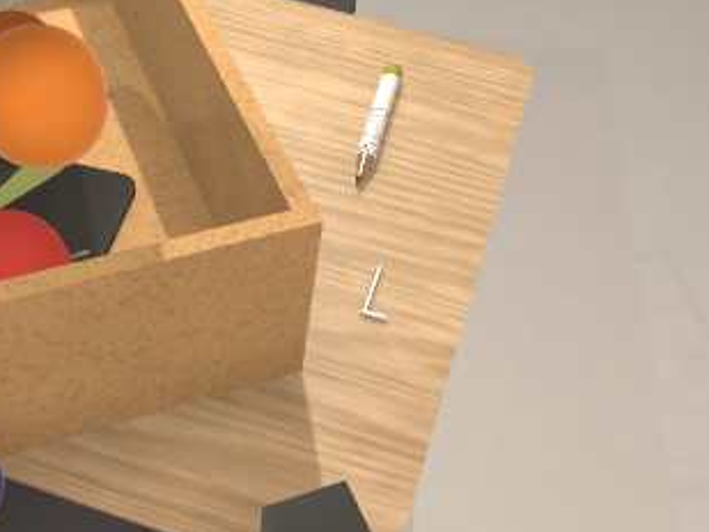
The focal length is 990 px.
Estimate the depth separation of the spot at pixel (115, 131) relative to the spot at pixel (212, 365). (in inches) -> Roughly 5.5 inches.
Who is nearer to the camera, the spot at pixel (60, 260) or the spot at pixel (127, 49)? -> The spot at pixel (60, 260) is closer.
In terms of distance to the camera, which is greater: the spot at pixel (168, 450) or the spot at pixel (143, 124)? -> The spot at pixel (143, 124), I'd say.
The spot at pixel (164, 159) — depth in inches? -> Roughly 24.8 inches from the viewpoint.
